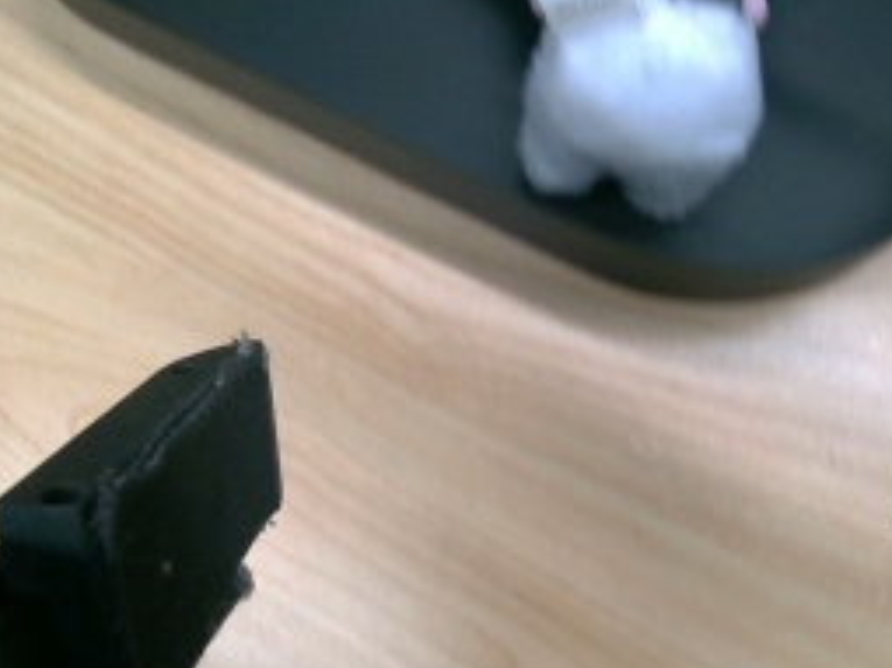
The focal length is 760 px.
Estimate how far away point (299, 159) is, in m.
0.20
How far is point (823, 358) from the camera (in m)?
0.19
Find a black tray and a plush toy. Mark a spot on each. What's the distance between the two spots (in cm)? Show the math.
Black tray: pixel (348, 29), depth: about 20.9 cm
Plush toy: pixel (641, 113), depth: about 15.5 cm
Difference in the image plane: about 8.3 cm
Depth difference = 20.9 - 15.5 = 5.4 cm
Straight-line distance = sqrt(difference in the image plane^2 + depth difference^2) = sqrt(8.3^2 + 5.4^2) = 9.9 cm
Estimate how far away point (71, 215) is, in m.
0.20
